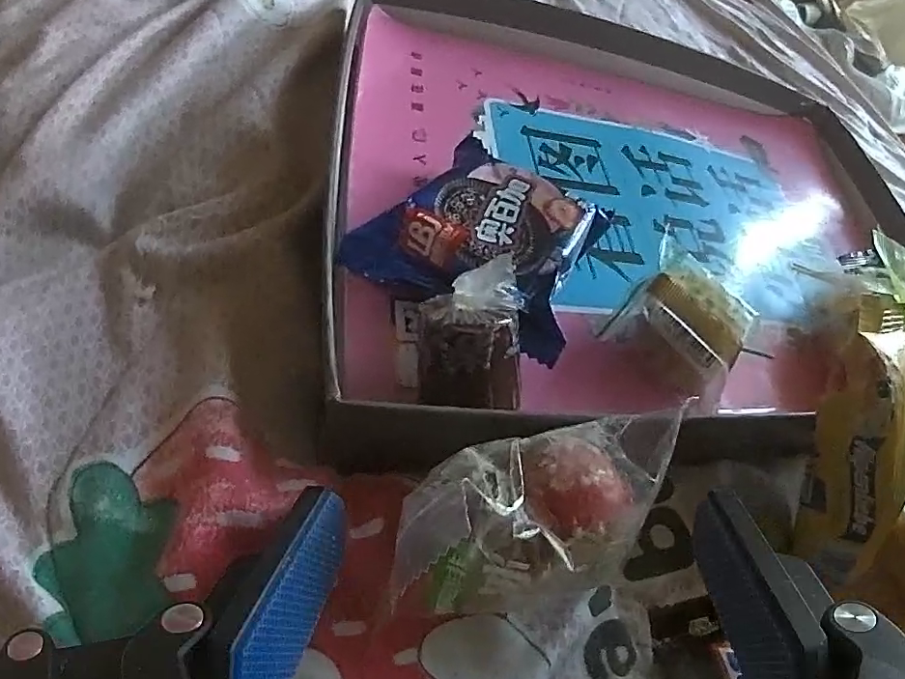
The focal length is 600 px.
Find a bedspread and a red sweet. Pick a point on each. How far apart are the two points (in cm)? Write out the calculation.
Bedspread: at (45, 191), depth ~ 13.8 cm
Red sweet: at (577, 492), depth ~ 12.0 cm
Gap in the image plane ~ 17.8 cm
Depth gap = 13.8 - 12.0 = 1.8 cm
Distance = sqrt(gap in the image plane**2 + depth gap**2) = sqrt(17.8**2 + 1.8**2) = 17.9 cm
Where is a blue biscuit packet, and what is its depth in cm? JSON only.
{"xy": [486, 209], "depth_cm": 17.5}
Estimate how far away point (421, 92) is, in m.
0.234
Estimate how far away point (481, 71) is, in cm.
25.8
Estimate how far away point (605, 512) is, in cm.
12.1
